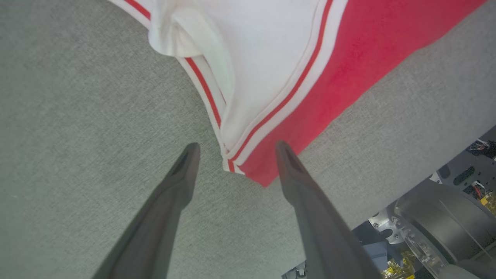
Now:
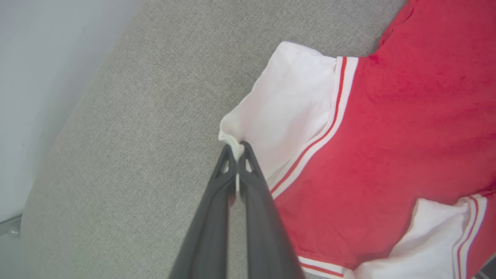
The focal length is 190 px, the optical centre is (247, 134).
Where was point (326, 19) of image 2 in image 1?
out of view
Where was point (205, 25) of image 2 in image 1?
out of view
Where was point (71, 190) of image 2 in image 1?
out of view
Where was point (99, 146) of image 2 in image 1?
out of view
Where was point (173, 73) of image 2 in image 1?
out of view
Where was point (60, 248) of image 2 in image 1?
out of view
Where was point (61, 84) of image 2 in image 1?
out of view
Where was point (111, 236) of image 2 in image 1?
out of view
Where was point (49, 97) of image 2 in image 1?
out of view
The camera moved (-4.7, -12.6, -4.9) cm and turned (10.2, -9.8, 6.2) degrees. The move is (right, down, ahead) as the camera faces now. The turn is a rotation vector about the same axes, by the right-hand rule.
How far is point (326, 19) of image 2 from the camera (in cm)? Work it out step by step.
Same point in image 1: out of view, so can't triangulate
Estimated depth ~ 18.1 cm
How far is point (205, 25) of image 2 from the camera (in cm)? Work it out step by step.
Same point in image 1: out of view, so can't triangulate
Estimated depth ~ 20.4 cm
